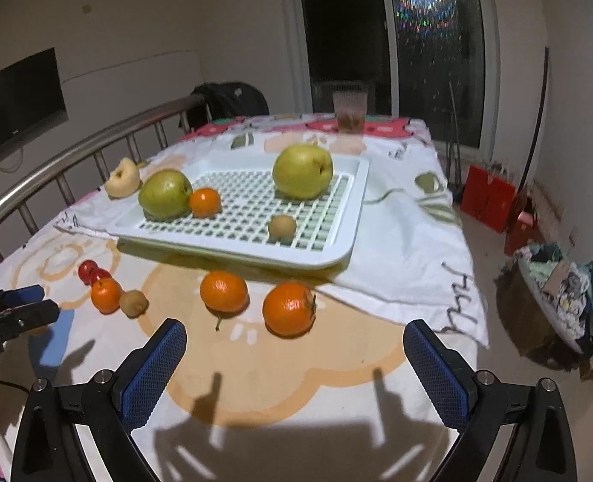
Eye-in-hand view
- depth reading for point (x=311, y=103): 2066 mm.
- nearer of point (x=420, y=224) and point (x=404, y=447): Point (x=404, y=447).
- point (x=242, y=305) distance to camera: 201 mm.
- measured depth of point (x=130, y=193): 456 mm.
- distance from camera to point (x=84, y=291): 240 mm.
- point (x=130, y=193) to point (x=479, y=101) dist: 2186 mm.
- lens-to-point (x=479, y=101) distance: 1404 mm.
- Distance (point (x=84, y=291), point (x=311, y=103)): 2257 mm.
